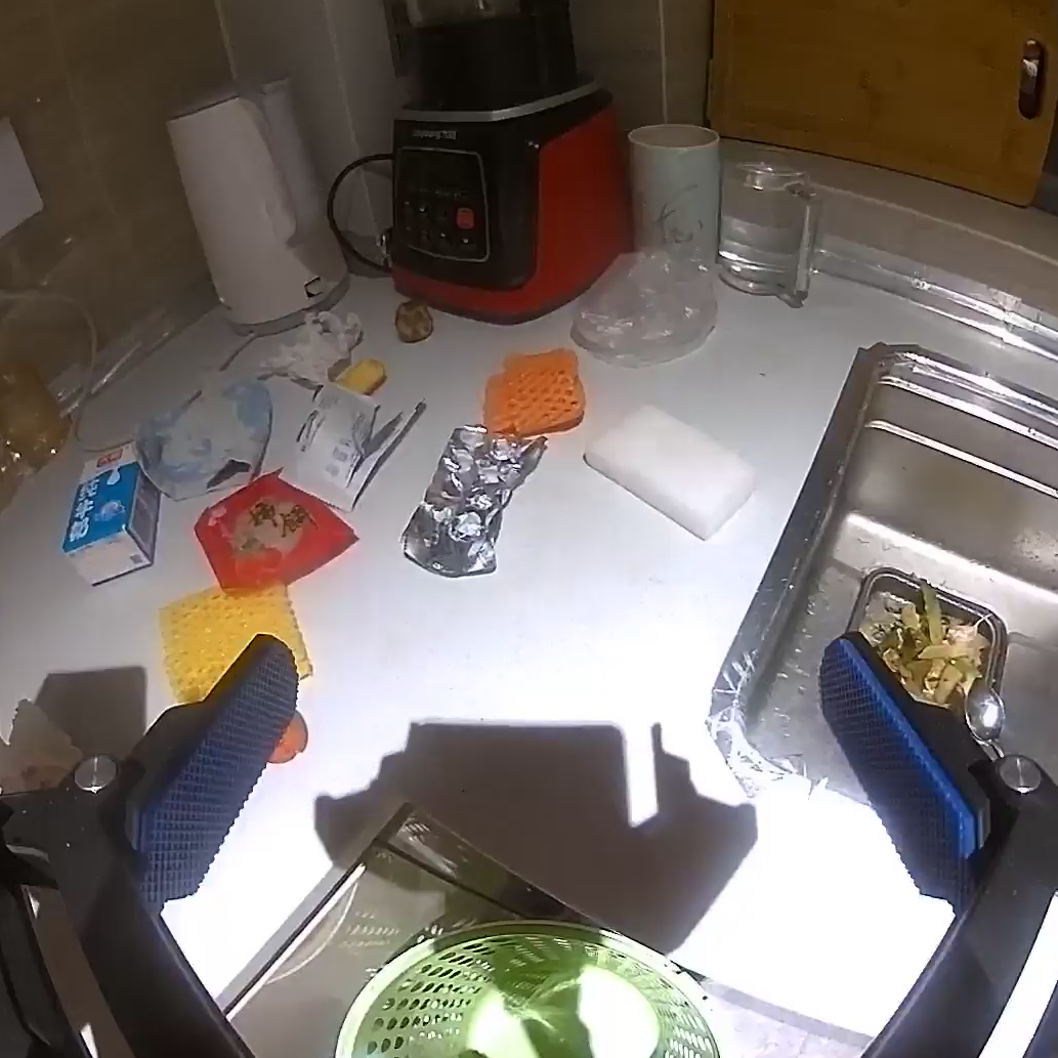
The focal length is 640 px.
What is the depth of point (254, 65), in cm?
54.4
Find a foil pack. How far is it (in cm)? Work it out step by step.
Pixel: (453, 530)
Endpoints: (431, 481), (502, 510)
Apparent size = sqrt((502 - 431)^2 + (510 - 481)^2) = 77 px
True size: about 4.9 cm
Depth = focal length * true size / apparent size = 640 * 4.9 / 77 = 40.7 cm
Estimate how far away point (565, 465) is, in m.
0.425
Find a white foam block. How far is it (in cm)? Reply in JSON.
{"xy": [658, 456], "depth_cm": 39.3}
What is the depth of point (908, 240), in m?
0.510
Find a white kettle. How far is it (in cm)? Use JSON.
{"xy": [253, 192], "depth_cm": 49.8}
